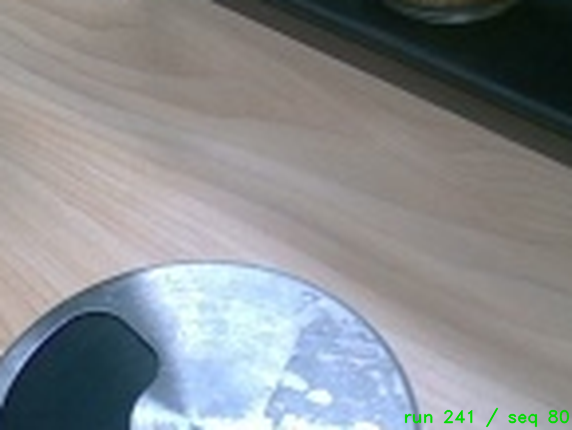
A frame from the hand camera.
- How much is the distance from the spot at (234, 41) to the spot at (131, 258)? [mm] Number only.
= 114
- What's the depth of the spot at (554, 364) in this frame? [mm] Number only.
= 223
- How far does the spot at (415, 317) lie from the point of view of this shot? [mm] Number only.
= 233
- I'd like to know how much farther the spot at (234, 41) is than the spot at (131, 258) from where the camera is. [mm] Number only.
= 81
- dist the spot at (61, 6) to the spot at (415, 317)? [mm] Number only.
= 203
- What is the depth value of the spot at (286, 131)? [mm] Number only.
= 289
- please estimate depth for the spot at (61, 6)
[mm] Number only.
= 347
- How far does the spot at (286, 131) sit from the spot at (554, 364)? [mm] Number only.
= 116
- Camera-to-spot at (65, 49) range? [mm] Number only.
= 325
